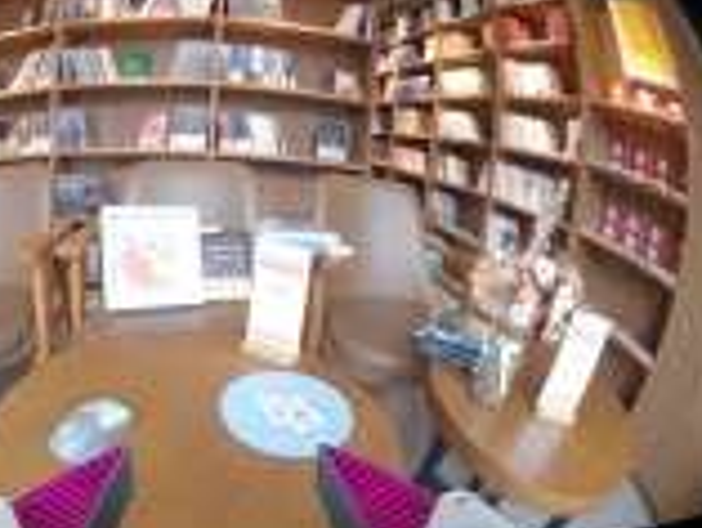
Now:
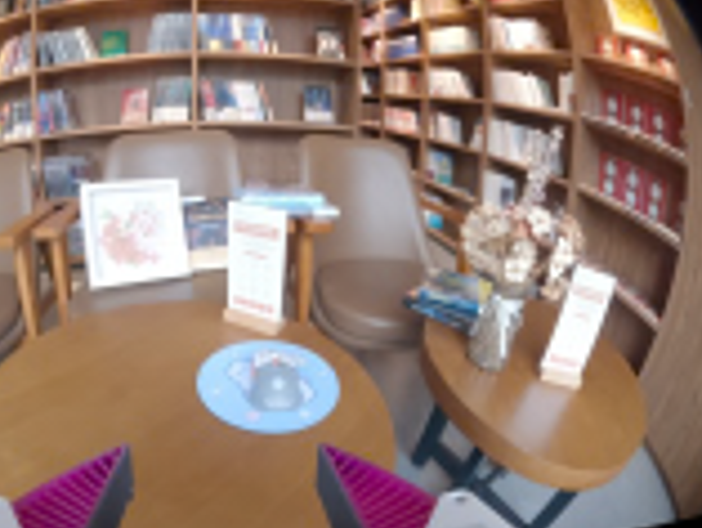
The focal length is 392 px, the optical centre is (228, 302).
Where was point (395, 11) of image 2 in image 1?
[410, 50]
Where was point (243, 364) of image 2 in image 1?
[263, 392]
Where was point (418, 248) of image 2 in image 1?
[422, 288]
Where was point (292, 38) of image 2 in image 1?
[311, 73]
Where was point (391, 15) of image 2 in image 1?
[405, 54]
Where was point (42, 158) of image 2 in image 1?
[56, 174]
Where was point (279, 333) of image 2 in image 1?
[295, 365]
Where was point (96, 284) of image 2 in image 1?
[111, 305]
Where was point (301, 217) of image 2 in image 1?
[318, 254]
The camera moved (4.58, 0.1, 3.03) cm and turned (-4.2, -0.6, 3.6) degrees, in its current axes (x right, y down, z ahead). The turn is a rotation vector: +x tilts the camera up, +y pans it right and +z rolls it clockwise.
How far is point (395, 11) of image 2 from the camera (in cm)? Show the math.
Match in image 1: (410, 50)
Lens distortion: too large to triangulate
Depth: about 261.2 cm
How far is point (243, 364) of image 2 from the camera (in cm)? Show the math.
Match in image 1: (263, 392)
Lens distortion: small
Corrected for the turn = (263, 392) rotated by (4.2, 0.6, -3.6) degrees = (271, 360)
Disparity in x = 271 - 243 = 28 px
Pixels from centre = 271 - 228 = 43 px
Depth = (focal length * move right - pixels from centre * move ahead) / disparity = (392 * 4.58 - 43 * 3.03) / 28 = (1795.36 - 130.29) / 28 = 1665.07 / 28 = 59.5 cm
